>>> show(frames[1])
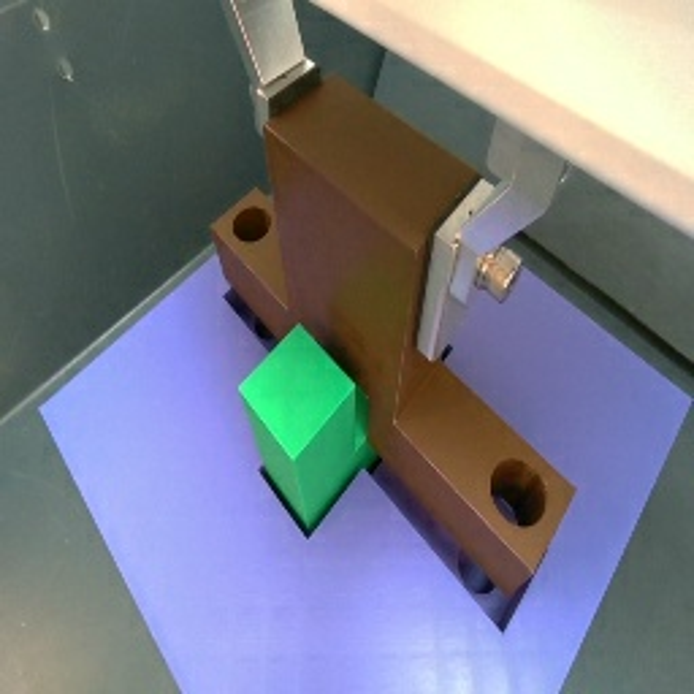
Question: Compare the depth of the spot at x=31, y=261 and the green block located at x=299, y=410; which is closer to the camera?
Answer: green block located at x=299, y=410

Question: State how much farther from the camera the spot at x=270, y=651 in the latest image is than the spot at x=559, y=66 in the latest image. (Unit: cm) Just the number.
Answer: 9.8

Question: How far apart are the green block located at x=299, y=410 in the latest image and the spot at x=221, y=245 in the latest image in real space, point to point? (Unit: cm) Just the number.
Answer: 9.9

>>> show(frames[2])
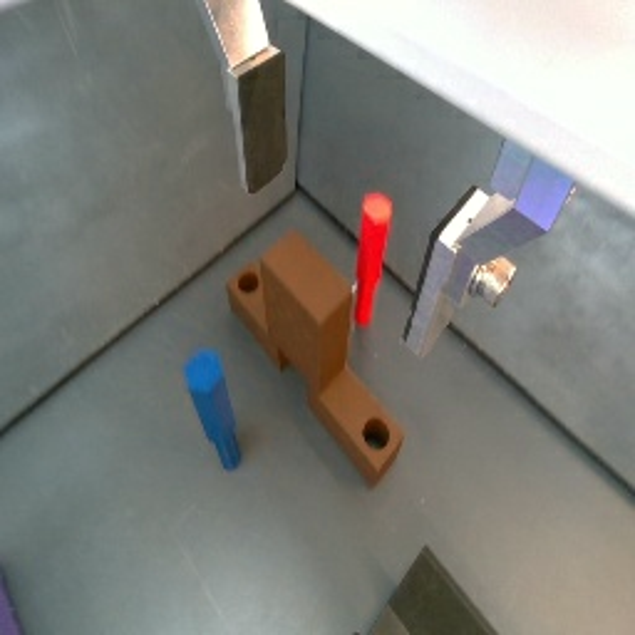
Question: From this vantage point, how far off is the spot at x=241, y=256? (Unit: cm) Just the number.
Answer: 40.4

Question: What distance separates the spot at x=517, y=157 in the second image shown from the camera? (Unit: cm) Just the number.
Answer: 9.1

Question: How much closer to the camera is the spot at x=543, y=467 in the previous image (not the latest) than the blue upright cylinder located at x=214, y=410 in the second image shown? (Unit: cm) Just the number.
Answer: 7.8

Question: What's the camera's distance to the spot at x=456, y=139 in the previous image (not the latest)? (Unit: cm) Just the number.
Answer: 34.3

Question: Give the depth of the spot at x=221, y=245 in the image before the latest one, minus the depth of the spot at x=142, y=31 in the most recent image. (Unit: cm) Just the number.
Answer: -13.3

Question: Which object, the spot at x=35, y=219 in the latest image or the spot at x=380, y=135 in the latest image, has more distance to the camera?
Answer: spot at x=380, y=135 in the latest image

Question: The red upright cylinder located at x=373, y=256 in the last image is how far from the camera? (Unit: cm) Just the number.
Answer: 30.6

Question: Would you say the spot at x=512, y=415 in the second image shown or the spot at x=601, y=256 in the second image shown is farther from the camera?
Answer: spot at x=512, y=415 in the second image shown

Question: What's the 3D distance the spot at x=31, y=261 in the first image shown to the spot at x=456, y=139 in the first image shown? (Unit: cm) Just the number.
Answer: 30.8

